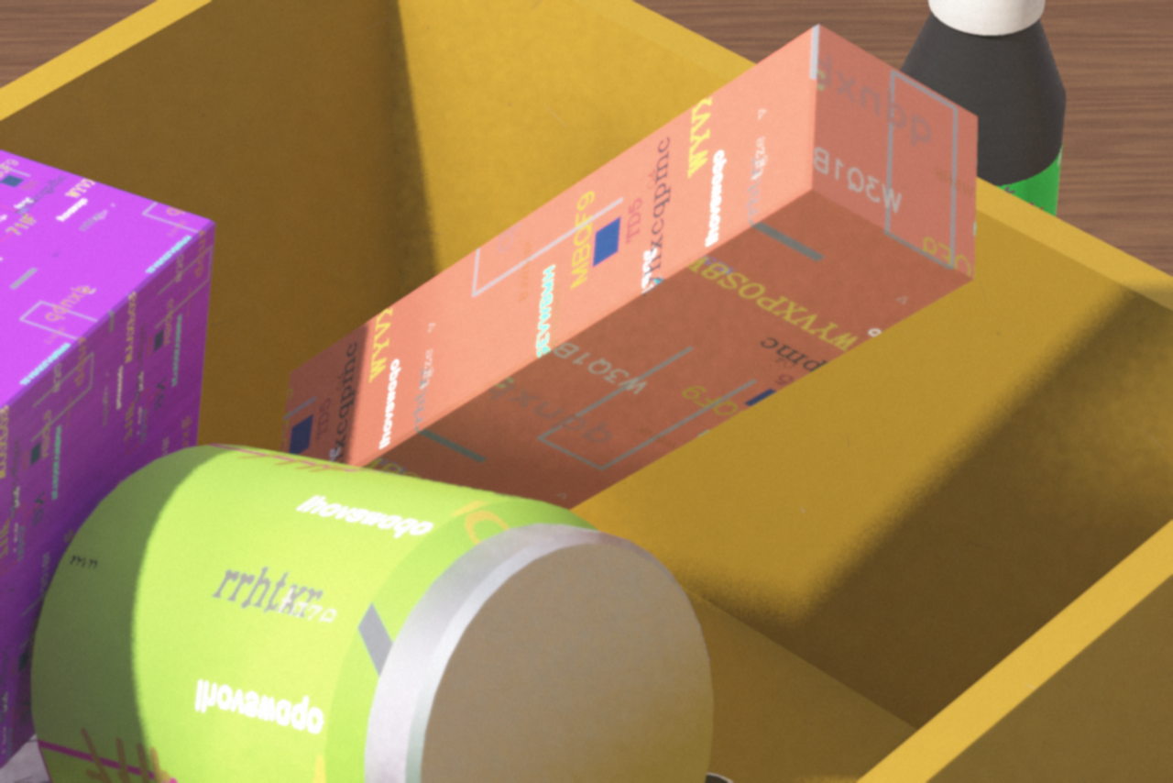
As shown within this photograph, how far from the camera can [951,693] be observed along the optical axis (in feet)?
3.131

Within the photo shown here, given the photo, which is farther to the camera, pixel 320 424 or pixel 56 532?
pixel 320 424

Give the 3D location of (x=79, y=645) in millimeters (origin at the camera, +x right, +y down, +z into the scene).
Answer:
(-101, 50, 764)

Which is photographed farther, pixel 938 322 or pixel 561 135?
pixel 561 135

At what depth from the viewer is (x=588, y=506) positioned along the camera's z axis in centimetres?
102.5

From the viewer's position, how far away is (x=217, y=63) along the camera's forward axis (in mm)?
938

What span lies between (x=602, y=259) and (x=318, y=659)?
110mm

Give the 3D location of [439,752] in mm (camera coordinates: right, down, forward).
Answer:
(-27, 66, 705)

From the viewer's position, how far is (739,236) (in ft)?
2.430

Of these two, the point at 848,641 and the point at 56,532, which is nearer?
the point at 56,532

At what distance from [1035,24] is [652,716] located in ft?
1.049

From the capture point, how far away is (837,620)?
97.3 centimetres

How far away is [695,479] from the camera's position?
98.6 cm

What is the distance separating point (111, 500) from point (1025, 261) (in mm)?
215

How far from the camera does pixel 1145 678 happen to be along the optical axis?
2.566 ft

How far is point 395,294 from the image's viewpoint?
1037 mm

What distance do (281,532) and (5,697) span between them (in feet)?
0.250
